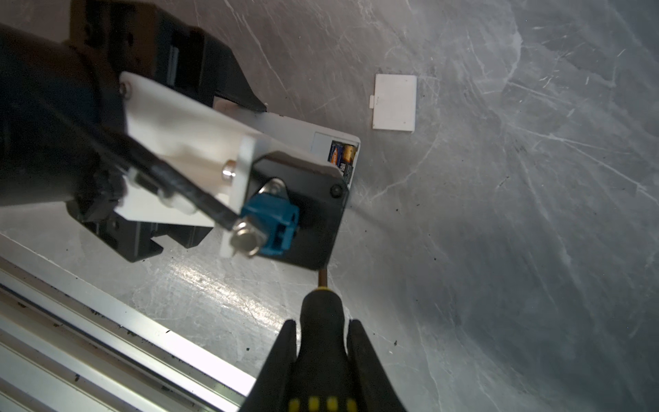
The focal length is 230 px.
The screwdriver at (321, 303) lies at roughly 3.8 in from the camera.
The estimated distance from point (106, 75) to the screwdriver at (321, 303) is 4.5 in.
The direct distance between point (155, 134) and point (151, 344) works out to 7.8 in.
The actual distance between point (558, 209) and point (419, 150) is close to 5.4 in.
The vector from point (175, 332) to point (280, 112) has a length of 7.8 in.
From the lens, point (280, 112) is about 8.4 in away.
